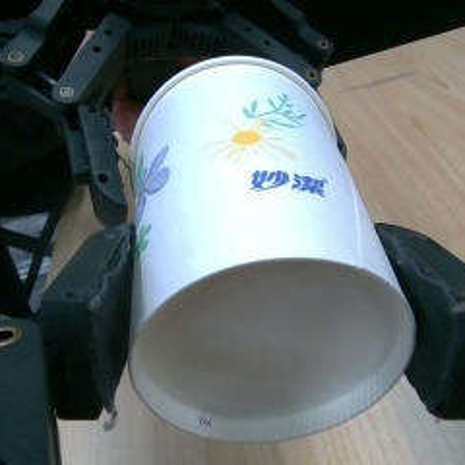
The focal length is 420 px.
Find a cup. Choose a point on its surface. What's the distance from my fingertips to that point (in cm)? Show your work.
Where the fingertips would meet: pixel (253, 256), depth ≈ 11.2 cm
Cup: pixel (274, 322), depth ≈ 7.3 cm
Forward = object depth - fingertip depth = 7.3 - 11.2 = -3.9 cm
Right of the fingertips ≈ 0.1 cm
Down from the fingertips ≈ 0.9 cm
Total distance = √(forward² + right² + down²) = √((-3.9)² + 0.1² + 0.9²) = 4.0 cm
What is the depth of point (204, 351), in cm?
7.6
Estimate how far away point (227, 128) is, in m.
0.088
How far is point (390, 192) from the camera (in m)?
0.325
